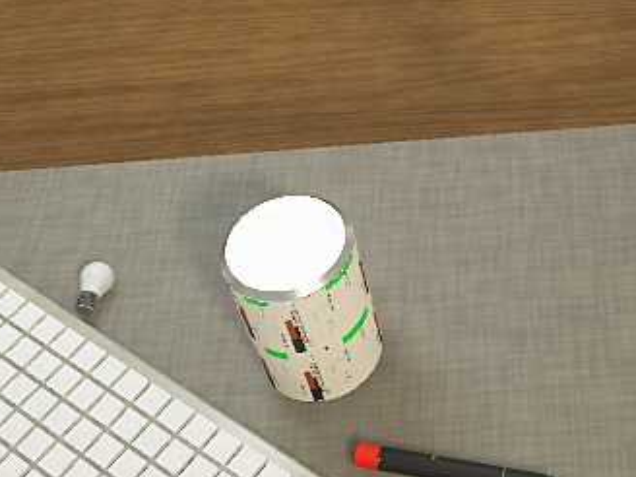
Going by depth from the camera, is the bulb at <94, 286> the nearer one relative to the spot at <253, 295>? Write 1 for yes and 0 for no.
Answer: 0
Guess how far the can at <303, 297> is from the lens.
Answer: 645 millimetres
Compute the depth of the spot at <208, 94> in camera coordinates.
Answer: 2089 millimetres
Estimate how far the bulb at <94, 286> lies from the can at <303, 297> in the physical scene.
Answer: 204 millimetres
